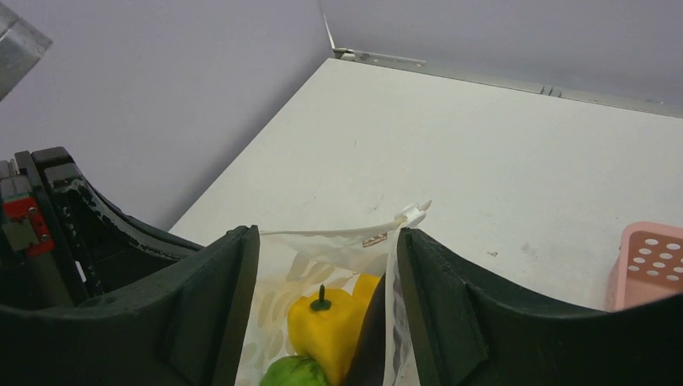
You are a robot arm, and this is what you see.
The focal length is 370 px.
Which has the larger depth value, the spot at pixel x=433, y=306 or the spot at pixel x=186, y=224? Seen from the camera, of the spot at pixel x=433, y=306 and the spot at pixel x=186, y=224 the further one is the spot at pixel x=186, y=224.
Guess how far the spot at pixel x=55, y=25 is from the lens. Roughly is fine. By my estimate, the spot at pixel x=55, y=25 is 41 centimeters from the camera.
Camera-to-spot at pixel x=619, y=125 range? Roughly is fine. Seen from the camera, the spot at pixel x=619, y=125 lies at a depth of 49 centimeters.
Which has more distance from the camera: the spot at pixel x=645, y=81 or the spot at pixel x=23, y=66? When the spot at pixel x=23, y=66 and the spot at pixel x=645, y=81 are compared by camera distance, the farther is the spot at pixel x=645, y=81.
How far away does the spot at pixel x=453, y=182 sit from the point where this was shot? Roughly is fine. From the lens, the spot at pixel x=453, y=182 is about 50 centimeters away.
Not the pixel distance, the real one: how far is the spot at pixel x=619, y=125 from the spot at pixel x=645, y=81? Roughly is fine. Straight-line distance, the spot at pixel x=619, y=125 to the spot at pixel x=645, y=81: 8 centimeters.
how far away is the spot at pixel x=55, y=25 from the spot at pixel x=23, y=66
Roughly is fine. The segment joining the spot at pixel x=23, y=66 and the spot at pixel x=55, y=25 has a length of 41 centimeters.
